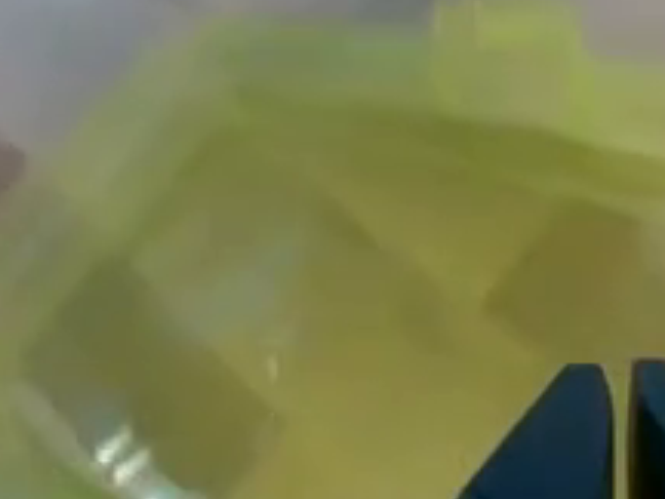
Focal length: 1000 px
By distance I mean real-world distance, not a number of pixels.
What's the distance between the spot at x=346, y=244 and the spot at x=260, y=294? 2.4 cm
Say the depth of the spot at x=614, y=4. 23.3 cm
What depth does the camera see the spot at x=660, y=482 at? 7.7 cm
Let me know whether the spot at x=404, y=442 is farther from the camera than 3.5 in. yes
